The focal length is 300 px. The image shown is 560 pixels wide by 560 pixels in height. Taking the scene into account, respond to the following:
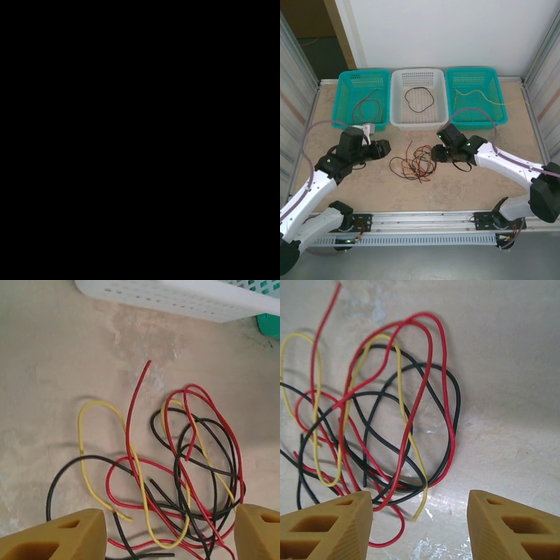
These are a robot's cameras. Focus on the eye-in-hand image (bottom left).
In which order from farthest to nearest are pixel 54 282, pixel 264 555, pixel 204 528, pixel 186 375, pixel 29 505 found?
pixel 186 375
pixel 204 528
pixel 54 282
pixel 29 505
pixel 264 555

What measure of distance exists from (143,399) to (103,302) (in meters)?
0.104

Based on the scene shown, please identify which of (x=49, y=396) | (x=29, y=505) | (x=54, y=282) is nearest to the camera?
(x=29, y=505)

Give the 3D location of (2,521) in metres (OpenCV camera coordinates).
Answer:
(-0.097, 0.072, 0.225)

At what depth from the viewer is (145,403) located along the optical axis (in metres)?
0.302

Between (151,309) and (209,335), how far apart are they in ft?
0.281

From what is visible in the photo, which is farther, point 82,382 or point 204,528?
point 204,528

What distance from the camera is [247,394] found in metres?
0.380

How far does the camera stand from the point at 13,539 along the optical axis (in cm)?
7.6

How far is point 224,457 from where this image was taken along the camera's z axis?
0.340m

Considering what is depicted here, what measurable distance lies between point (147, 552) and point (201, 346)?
232mm

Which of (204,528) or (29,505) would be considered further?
(204,528)

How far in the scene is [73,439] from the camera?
260mm

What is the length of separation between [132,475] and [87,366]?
106mm

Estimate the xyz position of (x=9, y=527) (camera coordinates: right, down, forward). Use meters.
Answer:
(-0.093, 0.077, 0.226)

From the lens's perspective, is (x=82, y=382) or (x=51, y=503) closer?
(x=51, y=503)

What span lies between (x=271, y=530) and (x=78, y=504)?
0.664ft

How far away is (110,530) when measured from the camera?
26.1cm

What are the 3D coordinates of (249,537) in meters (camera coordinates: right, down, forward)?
(0.028, 0.030, 0.077)

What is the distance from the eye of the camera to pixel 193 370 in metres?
0.342

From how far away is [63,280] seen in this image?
282 mm

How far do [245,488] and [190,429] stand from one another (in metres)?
0.091

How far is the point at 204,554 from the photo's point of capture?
302mm
